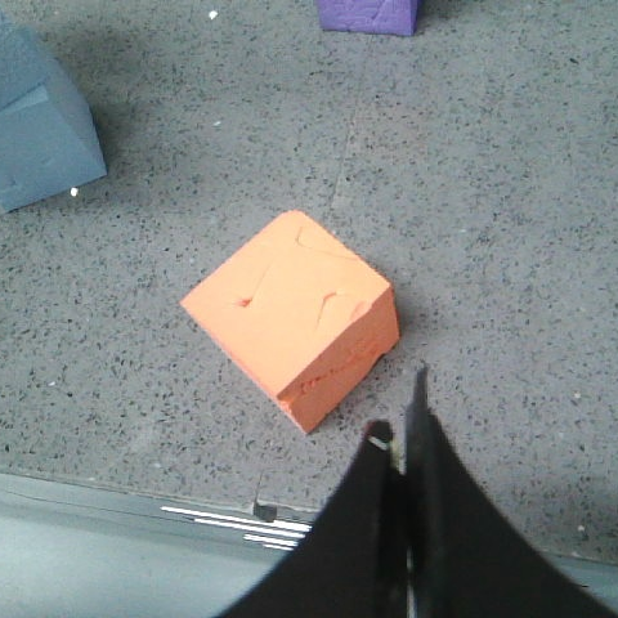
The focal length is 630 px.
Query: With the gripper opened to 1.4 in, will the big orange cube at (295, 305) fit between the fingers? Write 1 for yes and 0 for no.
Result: 0
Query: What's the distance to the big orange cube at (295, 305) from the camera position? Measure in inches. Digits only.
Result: 9.9
